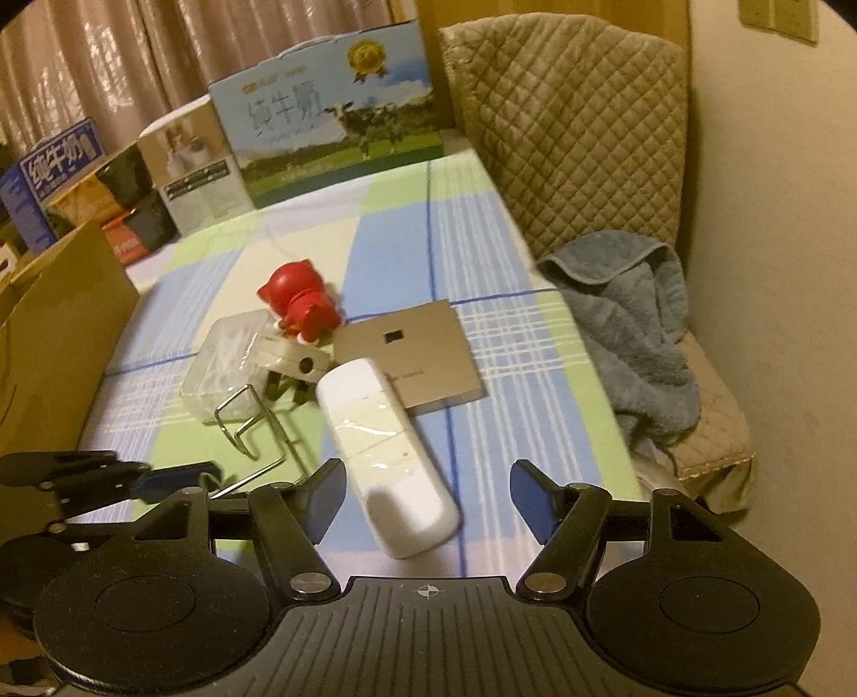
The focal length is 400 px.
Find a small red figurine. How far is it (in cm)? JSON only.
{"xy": [295, 294], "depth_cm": 28.0}
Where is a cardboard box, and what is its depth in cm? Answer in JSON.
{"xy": [340, 107], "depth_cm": 41.6}
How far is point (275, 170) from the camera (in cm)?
46.1
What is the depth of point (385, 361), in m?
0.254
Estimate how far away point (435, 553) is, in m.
0.175
